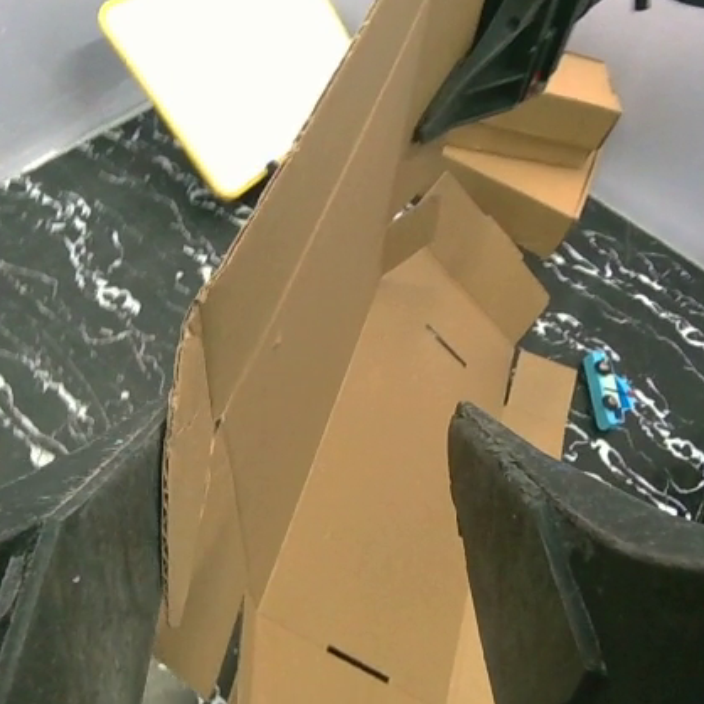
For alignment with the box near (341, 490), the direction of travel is right.
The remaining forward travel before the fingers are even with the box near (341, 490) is 0.121 metres.
